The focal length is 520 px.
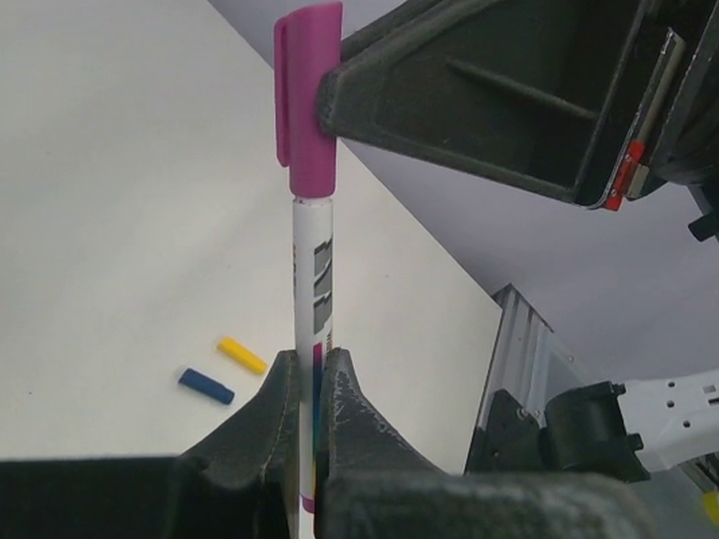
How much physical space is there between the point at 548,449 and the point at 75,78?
1.775 ft

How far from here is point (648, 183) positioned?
6.01 inches

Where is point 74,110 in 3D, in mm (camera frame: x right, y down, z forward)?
(-237, -132, 426)

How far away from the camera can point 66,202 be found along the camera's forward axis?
1.247 ft

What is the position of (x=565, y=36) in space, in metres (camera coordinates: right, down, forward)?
(0.056, -0.064, 0.144)

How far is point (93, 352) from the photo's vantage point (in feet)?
1.109

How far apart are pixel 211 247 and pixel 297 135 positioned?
1.156 ft

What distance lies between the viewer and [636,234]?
0.664m

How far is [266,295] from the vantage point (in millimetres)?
464

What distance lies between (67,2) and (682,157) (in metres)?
0.533

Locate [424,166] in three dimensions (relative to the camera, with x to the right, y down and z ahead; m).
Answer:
(0.086, -0.139, 0.708)

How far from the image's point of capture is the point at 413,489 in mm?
34

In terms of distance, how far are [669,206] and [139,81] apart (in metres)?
0.611

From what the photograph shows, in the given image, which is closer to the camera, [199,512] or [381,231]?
[199,512]

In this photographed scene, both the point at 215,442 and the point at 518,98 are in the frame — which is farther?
the point at 518,98

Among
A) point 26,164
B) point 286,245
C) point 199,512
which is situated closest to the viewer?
point 199,512

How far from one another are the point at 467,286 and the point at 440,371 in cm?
16.8

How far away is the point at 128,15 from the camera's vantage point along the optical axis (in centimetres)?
53.1

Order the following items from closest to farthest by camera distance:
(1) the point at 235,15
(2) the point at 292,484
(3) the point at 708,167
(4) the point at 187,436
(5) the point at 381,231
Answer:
(2) the point at 292,484 → (3) the point at 708,167 → (4) the point at 187,436 → (5) the point at 381,231 → (1) the point at 235,15

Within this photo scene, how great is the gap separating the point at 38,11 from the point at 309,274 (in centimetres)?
48.4

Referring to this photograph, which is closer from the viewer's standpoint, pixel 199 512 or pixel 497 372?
pixel 199 512

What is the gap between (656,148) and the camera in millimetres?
149

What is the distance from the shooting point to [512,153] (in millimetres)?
146
